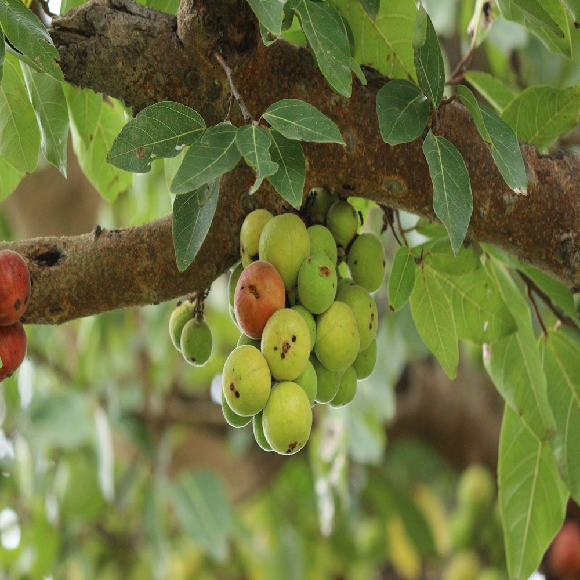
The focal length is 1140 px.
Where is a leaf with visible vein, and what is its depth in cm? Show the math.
Pixel: (193, 221)
Endpoints: (178, 269), (217, 178)
Size in the image = √((217 - 178)² + (269 - 178)²) = 99 px
Physical size ≈ 4.5 cm
Distance = focal length · physical size / size in the image = 1140 · 4.5 / 99 = 51.8 cm
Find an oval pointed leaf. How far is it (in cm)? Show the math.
Pixel: (449, 187)
Endpoints: (430, 129), (457, 249)
Size in the image = √((457 - 430)² + (249 - 129)²) = 123 px
Physical size ≈ 5.6 cm
Distance = focal length · physical size / size in the image = 1140 · 5.6 / 123 = 51.9 cm
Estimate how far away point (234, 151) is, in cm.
49.4
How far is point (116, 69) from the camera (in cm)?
55.5
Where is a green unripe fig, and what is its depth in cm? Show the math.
Pixel: (285, 246)
Endpoints: (282, 213), (289, 289)
Size in the image = √((289 - 282)² + (289 - 213)²) = 76 px
Physical size ≈ 3.6 cm
Distance = focal length · physical size / size in the image = 1140 · 3.6 / 76 = 54.0 cm
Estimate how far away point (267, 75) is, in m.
0.564
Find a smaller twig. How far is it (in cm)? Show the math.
Pixel: (234, 90)
Endpoints: (217, 52), (248, 124)
Size in the image = √((248 - 217)² + (124 - 52)²) = 78 px
Physical size ≈ 3.6 cm
Distance = focal length · physical size / size in the image = 1140 · 3.6 / 78 = 52.6 cm
